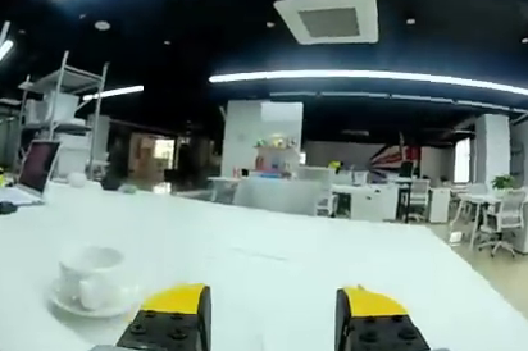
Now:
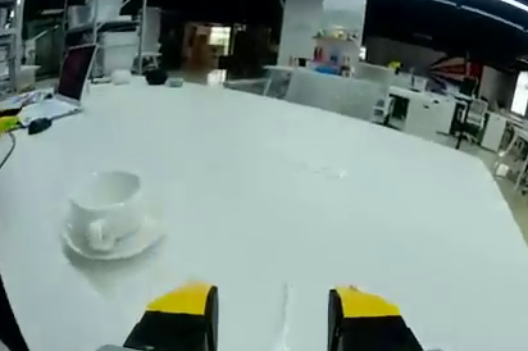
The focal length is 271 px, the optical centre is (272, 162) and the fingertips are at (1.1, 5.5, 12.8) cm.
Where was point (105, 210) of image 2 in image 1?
[92, 273]
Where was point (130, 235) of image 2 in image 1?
[112, 298]
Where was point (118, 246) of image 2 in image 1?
[103, 307]
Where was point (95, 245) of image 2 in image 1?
[85, 302]
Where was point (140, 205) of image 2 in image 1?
[120, 275]
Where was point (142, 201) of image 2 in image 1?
[123, 272]
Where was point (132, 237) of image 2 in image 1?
[114, 301]
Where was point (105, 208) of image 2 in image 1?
[92, 271]
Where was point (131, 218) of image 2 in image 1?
[113, 285]
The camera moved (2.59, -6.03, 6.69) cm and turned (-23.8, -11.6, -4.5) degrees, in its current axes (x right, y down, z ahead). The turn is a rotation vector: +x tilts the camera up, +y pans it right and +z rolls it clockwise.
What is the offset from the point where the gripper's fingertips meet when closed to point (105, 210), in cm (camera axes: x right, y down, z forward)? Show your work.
In image 1: (92, 273)
Lens distortion: too large to triangulate
Depth ≈ 25.8 cm
Right of the camera ≈ -18.6 cm
Down from the camera ≈ 5.4 cm
Offset = (right, down, depth) - fingertips = (-18.6, 5.4, 25.8) - (1.1, 5.5, 12.8) = (-19.7, -0.1, 13.0) cm
If I closed now, would that point be between the fingertips? no
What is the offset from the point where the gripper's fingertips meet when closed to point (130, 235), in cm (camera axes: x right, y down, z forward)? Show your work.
In image 1: (112, 298)
Lens distortion: too large to triangulate
Depth ≈ 29.8 cm
Right of the camera ≈ -17.9 cm
Down from the camera ≈ 9.2 cm
Offset = (right, down, depth) - fingertips = (-17.9, 9.2, 29.8) - (1.1, 5.5, 12.8) = (-19.0, 3.7, 17.0) cm
If I closed now, would that point be between the fingertips? no
